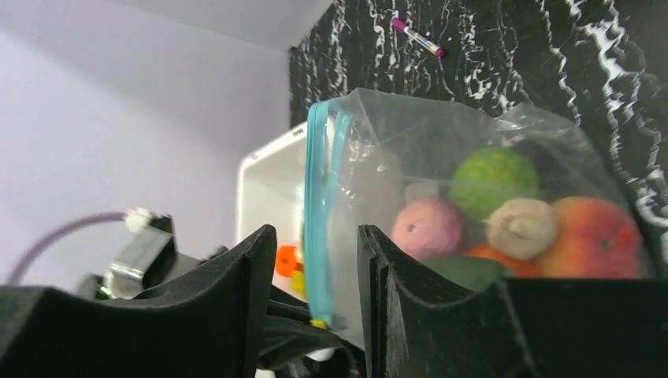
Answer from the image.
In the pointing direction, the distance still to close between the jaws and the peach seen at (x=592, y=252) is 4.2 cm.
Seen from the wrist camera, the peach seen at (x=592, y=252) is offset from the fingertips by 20.4 cm right.
